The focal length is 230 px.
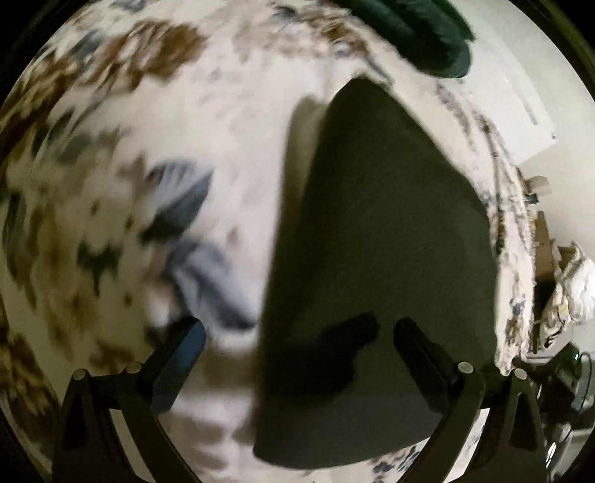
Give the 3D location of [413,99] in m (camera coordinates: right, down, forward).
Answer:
(0.164, -0.217, 0.238)

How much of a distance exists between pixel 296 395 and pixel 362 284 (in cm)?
7.0

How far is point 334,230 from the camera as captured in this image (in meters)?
0.12

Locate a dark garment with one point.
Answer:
(379,242)

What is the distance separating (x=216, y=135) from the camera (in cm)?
10.8

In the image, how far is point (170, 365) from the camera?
0.216 feet

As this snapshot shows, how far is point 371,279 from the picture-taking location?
123 mm

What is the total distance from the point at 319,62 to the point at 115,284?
0.790 ft

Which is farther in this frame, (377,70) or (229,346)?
(377,70)

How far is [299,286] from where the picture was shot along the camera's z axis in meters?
0.11

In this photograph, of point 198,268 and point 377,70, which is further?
point 377,70

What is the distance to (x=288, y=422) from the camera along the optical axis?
0.09 meters

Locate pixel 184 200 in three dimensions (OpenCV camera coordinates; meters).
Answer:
(-0.054, -0.024, 0.096)

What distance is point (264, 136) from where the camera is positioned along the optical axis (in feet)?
0.40

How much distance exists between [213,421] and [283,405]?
0.123 feet

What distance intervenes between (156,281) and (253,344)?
0.05m

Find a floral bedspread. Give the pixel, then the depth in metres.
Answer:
(130, 167), 0.085 metres

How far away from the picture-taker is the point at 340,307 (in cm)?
11.4
